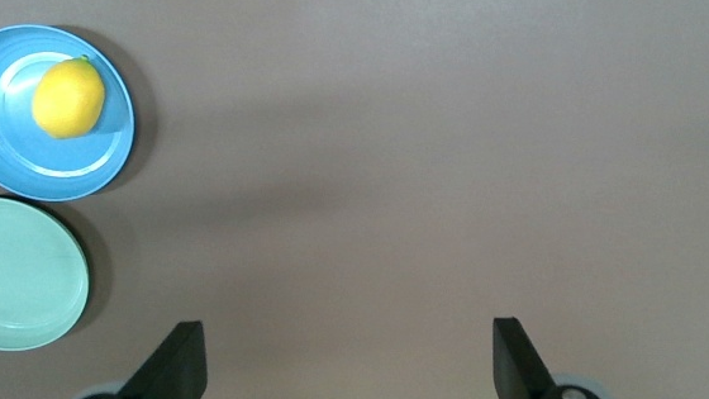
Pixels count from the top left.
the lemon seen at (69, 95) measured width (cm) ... 8.1
